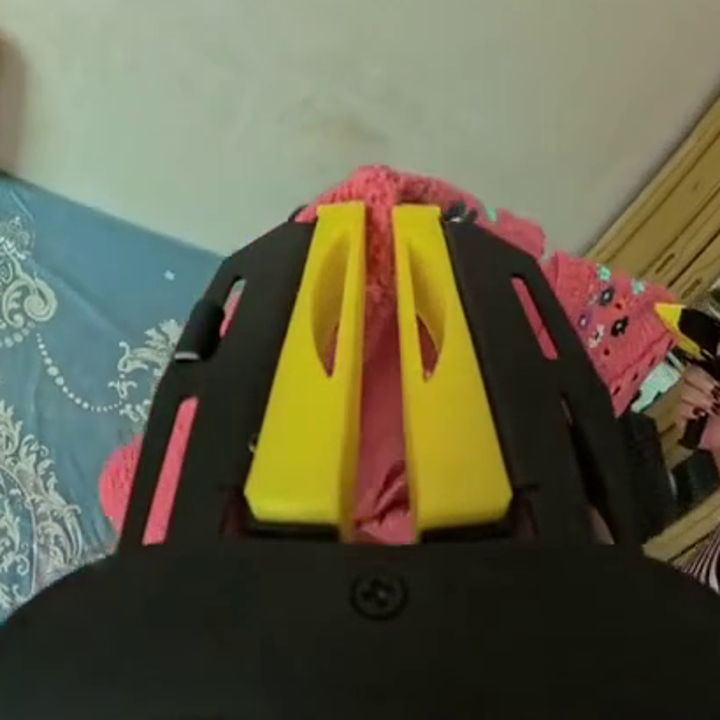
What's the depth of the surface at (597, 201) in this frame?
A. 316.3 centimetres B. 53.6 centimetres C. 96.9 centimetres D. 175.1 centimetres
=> D
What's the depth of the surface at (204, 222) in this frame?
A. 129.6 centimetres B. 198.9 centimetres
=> A
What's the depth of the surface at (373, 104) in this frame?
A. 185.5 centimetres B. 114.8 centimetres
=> B
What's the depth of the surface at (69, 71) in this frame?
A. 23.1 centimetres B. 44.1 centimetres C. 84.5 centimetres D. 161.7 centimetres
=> C
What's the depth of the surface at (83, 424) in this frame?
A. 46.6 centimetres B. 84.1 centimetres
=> B
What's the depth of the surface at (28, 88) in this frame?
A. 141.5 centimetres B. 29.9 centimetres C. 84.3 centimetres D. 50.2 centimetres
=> C
